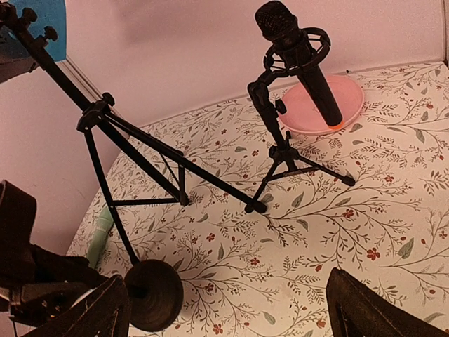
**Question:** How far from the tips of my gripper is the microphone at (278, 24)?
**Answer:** ~27.3 cm

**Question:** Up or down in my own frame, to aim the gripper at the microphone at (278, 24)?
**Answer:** up

